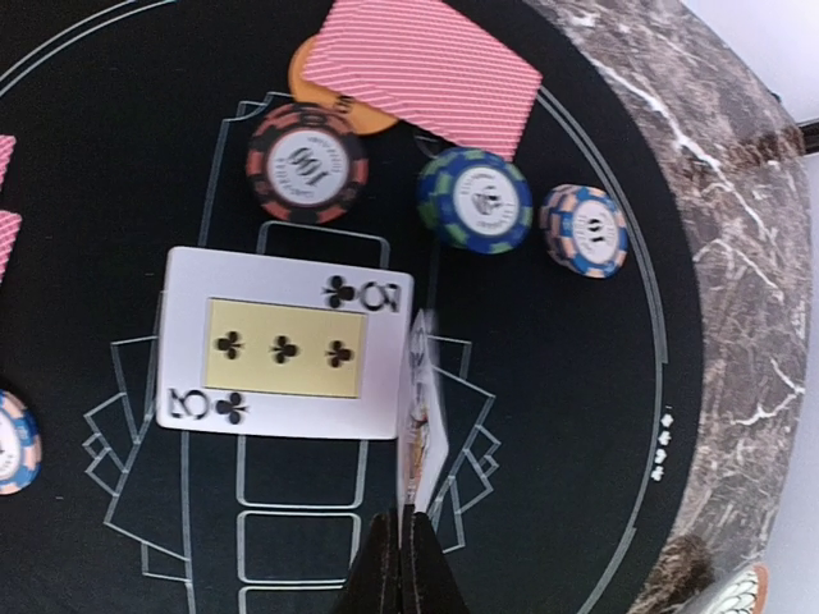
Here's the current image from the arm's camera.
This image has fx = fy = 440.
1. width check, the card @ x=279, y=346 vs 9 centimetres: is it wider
no
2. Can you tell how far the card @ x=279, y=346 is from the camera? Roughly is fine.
approximately 15 centimetres
